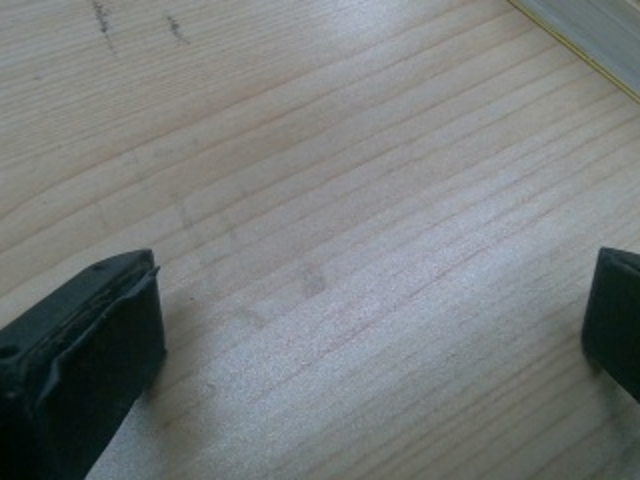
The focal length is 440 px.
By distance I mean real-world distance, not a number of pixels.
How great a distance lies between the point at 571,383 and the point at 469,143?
0.218ft

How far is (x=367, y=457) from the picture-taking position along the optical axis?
0.289 ft

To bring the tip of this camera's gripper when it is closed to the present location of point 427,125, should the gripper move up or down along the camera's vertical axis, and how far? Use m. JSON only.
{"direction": "up", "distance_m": 0.041}

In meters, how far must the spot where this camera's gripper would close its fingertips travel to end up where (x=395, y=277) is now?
0.011

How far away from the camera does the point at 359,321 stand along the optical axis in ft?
0.329

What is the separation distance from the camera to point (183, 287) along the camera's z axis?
0.105 metres

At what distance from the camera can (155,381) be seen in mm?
96

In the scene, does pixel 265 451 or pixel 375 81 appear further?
pixel 375 81

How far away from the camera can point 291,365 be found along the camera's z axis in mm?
96

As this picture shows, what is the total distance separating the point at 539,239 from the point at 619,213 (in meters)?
0.024

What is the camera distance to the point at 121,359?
0.072 meters

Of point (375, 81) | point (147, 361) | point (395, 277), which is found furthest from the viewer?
point (375, 81)

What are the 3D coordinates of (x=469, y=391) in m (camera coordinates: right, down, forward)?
(0.032, 0.033, 0.093)

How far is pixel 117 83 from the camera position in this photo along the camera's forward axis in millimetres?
134

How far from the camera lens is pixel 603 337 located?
0.081 meters

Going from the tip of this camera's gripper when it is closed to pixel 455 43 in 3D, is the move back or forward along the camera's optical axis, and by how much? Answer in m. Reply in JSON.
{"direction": "forward", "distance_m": 0.026}

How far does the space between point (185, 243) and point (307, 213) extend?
32mm

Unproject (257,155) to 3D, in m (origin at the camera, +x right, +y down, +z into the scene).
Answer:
(-0.017, -0.024, 0.121)

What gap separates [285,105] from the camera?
129 mm

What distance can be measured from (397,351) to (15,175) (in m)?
0.112

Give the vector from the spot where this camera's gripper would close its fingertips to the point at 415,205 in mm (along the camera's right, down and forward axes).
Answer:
(14, -17, 0)

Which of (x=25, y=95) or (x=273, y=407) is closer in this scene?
(x=273, y=407)

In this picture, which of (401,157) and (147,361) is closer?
(147,361)

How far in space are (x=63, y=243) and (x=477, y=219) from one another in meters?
0.106

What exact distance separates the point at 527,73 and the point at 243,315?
11.2 centimetres

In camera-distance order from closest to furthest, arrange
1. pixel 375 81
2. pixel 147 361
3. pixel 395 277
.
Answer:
pixel 147 361 < pixel 395 277 < pixel 375 81

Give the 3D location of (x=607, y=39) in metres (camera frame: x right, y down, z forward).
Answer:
(0.088, -0.062, 0.130)
